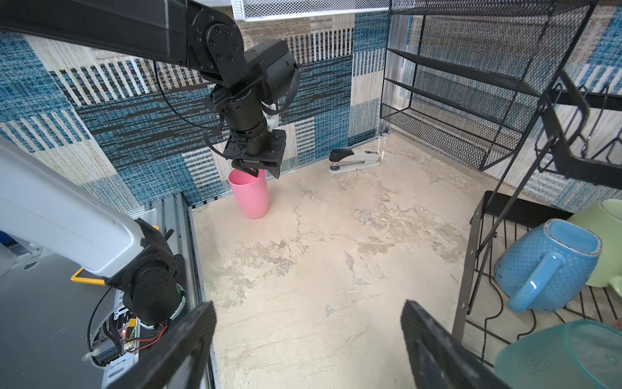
Tell me how much farther the gripper must advance to line up with the opaque pink cup. Answer in cm. Round it. Don't use digits.
Answer:
thirty-six centimetres
Need the left-right offset of the opaque pink cup wrt the fingertips. Answer in cm. Round it. Don't use digits.
Answer:
left: thirteen centimetres
